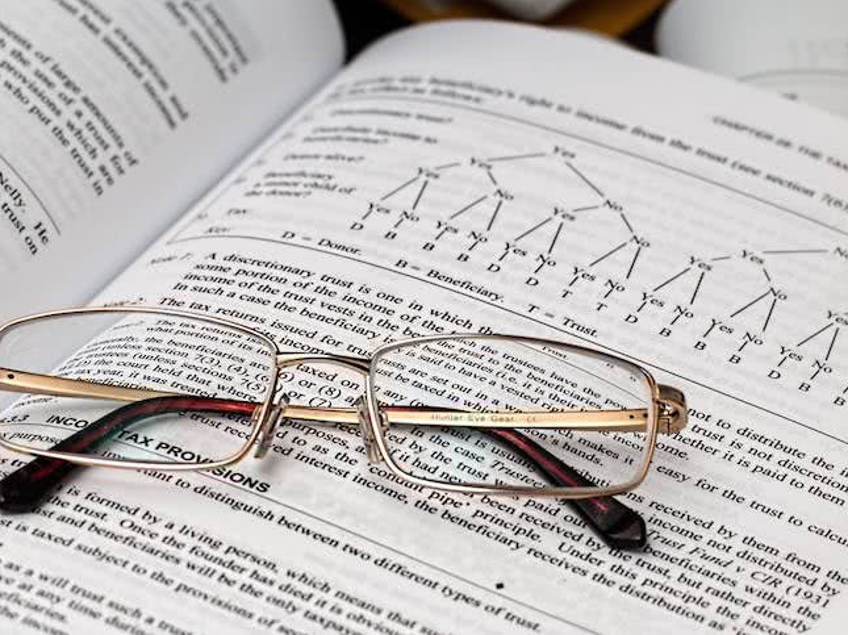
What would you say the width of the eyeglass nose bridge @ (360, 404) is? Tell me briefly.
About 21 millimeters across.
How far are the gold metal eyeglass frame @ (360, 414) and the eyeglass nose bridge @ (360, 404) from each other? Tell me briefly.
The distance is about 5 millimeters.
